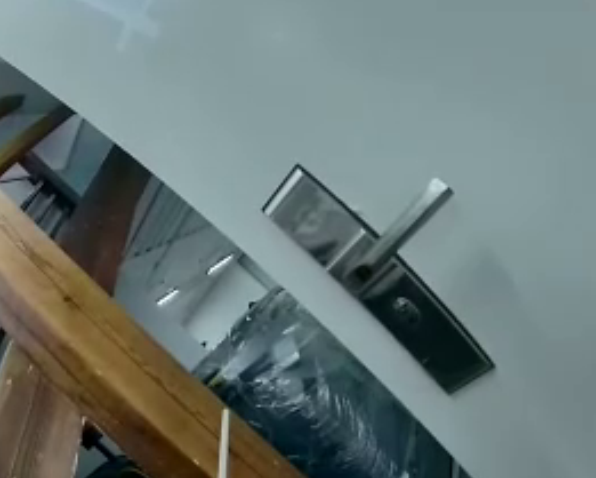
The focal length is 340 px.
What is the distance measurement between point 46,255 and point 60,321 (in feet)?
0.571

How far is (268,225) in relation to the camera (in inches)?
16.81

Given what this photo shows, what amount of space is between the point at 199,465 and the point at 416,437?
3.190 ft

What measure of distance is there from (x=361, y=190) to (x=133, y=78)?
0.322 meters

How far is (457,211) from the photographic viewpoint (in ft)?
1.216

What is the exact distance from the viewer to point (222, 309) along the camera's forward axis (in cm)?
316.6

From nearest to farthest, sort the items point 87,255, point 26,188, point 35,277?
point 35,277
point 87,255
point 26,188

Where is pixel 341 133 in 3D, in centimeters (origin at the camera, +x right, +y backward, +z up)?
(4.7, -38.3, 11.2)

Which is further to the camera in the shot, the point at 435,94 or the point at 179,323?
the point at 179,323

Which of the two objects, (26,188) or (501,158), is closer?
(501,158)

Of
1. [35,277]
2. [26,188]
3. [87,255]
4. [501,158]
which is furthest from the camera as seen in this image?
[26,188]

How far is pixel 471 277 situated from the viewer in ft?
1.246

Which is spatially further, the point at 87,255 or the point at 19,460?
the point at 87,255

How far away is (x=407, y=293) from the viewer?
0.395m

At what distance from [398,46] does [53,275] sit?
0.644m

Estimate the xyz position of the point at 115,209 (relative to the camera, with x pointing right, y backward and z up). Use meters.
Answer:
(-0.617, -1.105, 0.128)

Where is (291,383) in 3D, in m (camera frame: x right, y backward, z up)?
(-0.010, -1.000, -0.436)

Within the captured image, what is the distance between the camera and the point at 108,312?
576 mm

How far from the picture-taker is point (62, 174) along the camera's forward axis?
3.160m

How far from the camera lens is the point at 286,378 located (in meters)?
1.005

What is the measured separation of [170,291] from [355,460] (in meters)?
2.605

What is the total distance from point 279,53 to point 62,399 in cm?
65.7

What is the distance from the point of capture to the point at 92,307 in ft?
1.829
